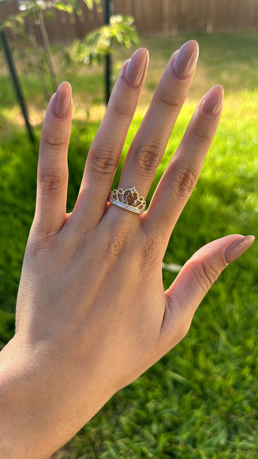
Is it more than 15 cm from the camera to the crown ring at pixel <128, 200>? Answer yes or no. yes
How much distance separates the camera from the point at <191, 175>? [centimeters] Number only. 22.4
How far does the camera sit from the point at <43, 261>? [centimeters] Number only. 21.3
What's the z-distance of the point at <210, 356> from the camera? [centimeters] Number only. 28.0
